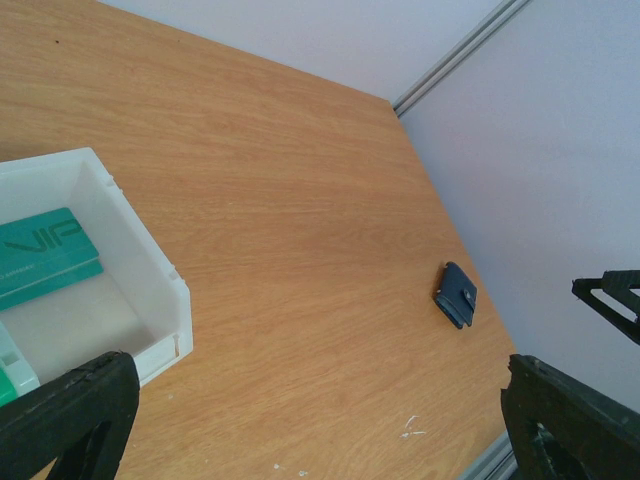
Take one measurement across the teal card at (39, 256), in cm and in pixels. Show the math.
Real size: about 6.6 cm
Endpoints: (25, 218), (52, 291)
Size in the image = sqrt((52 - 25)^2 + (291 - 218)^2) = 78 px
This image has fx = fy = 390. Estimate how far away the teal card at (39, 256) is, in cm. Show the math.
Depth = focal length * real size / size in the image = 390 * 6.6 / 78 = 33.0 cm
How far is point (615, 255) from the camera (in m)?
0.659
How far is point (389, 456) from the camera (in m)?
0.442
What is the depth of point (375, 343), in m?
0.515
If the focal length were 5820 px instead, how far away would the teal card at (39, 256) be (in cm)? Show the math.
Depth = focal length * real size / size in the image = 5820 * 6.6 / 78 = 492.5 cm
